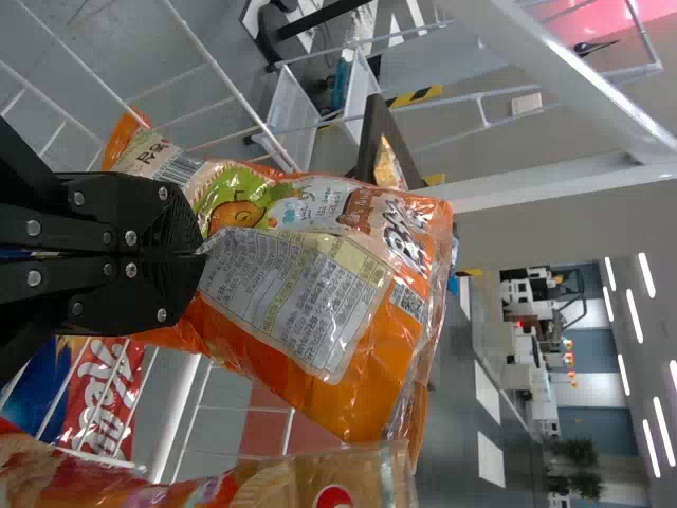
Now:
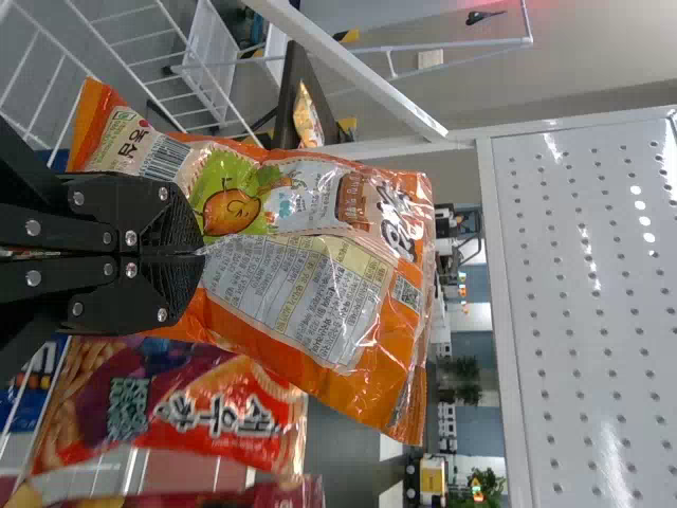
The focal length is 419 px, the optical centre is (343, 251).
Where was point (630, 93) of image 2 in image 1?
out of view
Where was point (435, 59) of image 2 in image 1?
[532, 104]
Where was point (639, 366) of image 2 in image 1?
out of view
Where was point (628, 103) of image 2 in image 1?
out of view
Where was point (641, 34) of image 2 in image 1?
out of view
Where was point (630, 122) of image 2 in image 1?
out of view
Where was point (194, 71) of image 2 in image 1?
[274, 138]
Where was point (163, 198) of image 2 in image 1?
on the gripper
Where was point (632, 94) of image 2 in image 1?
out of view
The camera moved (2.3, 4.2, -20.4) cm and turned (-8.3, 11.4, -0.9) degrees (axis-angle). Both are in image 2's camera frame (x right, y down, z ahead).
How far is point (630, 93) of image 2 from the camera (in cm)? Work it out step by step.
In image 1: out of view, so can't triangulate
Estimated depth ≈ 168.7 cm
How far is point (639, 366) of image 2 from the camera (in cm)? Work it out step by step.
In image 1: out of view, so can't triangulate
Estimated depth ≈ 31.3 cm
